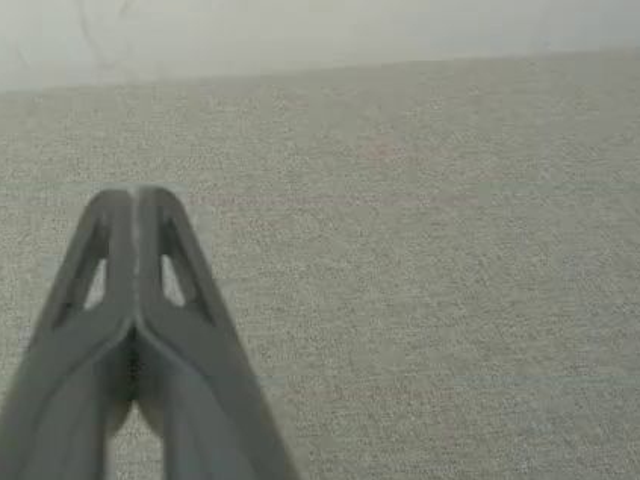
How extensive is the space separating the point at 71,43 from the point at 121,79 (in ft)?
0.17

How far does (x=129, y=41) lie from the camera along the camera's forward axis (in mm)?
572

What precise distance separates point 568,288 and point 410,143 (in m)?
0.11

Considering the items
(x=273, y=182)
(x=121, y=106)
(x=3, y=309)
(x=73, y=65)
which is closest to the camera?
(x=3, y=309)

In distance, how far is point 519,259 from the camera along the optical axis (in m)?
0.33

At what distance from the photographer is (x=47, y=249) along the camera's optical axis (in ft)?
1.02

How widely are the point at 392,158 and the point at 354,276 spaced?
0.09 metres

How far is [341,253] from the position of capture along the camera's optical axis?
0.32 m

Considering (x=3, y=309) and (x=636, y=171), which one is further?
(x=636, y=171)

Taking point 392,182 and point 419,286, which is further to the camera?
point 392,182

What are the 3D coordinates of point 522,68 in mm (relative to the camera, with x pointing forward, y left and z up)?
(471, -120, 103)

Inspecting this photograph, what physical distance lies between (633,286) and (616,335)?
2.9cm

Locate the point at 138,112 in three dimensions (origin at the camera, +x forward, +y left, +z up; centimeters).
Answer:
(40.7, 10.1, 6.9)

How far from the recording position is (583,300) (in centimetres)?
31.1

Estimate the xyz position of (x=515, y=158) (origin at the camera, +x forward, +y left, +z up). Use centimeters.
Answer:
(38.5, -9.2, 4.0)

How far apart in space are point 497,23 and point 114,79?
322mm

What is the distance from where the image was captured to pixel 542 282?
317mm

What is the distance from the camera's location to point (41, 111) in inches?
15.95

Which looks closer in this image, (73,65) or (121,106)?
(121,106)

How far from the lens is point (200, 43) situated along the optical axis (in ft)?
1.93

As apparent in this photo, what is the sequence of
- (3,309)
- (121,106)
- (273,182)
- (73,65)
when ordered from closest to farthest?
(3,309) < (273,182) < (121,106) < (73,65)

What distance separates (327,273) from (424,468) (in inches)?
3.35

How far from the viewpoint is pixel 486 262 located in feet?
1.06
